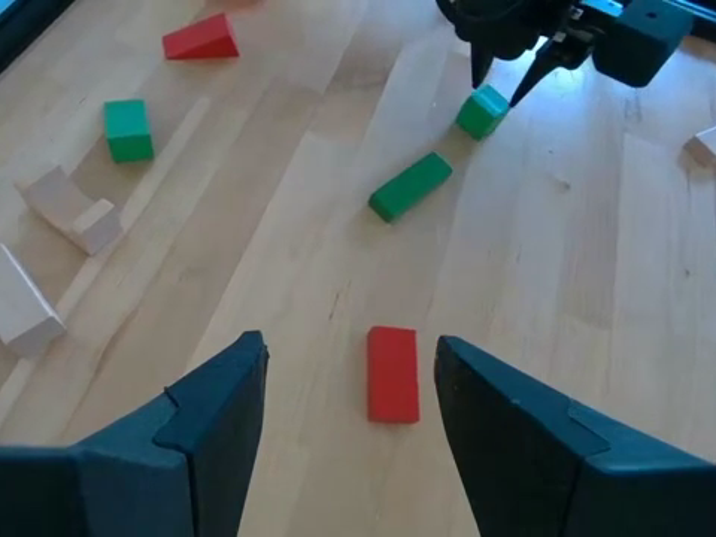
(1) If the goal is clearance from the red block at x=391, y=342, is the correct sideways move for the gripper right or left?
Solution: Left
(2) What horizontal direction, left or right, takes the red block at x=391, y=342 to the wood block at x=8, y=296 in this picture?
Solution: Left
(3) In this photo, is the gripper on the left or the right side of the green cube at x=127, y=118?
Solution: Right
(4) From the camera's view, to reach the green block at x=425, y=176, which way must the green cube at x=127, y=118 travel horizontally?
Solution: Right
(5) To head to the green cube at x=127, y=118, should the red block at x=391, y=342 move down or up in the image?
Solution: Up
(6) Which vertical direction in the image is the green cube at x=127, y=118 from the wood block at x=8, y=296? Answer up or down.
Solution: Up
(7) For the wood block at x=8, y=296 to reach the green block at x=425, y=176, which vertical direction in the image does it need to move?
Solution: Up
